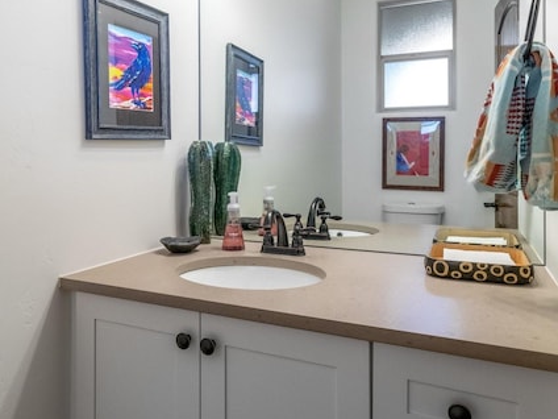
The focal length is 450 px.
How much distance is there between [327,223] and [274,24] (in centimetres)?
79

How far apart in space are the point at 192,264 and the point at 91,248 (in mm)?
291

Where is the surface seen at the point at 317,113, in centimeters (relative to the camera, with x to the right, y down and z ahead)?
(14, -35, 163)

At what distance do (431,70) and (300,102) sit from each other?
1.54 feet

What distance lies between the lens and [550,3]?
1071mm

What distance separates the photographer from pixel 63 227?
117 cm

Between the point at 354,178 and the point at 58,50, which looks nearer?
the point at 58,50

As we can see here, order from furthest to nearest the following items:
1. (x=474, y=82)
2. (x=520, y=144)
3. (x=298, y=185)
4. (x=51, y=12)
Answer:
(x=298, y=185) > (x=474, y=82) > (x=51, y=12) > (x=520, y=144)

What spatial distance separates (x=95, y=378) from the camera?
117cm

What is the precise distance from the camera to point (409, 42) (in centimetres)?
146

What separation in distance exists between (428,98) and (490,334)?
860 millimetres

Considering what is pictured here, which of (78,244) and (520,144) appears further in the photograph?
(78,244)

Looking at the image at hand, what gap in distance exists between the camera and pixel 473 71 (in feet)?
4.51

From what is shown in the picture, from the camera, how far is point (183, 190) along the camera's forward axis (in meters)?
1.63

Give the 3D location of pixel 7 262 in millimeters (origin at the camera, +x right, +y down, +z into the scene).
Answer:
(-632, 123, 1036)

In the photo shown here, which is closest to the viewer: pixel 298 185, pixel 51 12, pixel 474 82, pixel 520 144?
pixel 520 144

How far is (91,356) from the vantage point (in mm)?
1165

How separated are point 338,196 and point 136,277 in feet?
2.48

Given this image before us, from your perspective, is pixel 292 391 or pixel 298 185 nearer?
pixel 292 391

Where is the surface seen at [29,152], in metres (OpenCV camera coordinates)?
(-0.60, -0.14, 1.06)

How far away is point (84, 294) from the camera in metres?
1.17

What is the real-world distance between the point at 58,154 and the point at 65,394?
0.64 m

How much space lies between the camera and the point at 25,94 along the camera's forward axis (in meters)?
1.04
